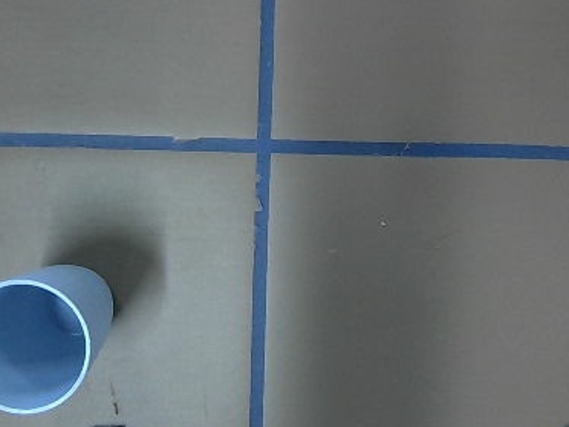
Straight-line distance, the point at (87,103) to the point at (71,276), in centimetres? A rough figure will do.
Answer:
approximately 12 cm
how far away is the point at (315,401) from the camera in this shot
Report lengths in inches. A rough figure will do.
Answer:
approximately 21 in
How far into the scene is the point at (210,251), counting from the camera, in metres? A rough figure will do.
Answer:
approximately 0.51 m
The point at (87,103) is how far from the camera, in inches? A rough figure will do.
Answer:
approximately 20 in
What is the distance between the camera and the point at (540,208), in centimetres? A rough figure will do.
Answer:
approximately 51 cm
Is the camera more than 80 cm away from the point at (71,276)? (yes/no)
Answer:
no
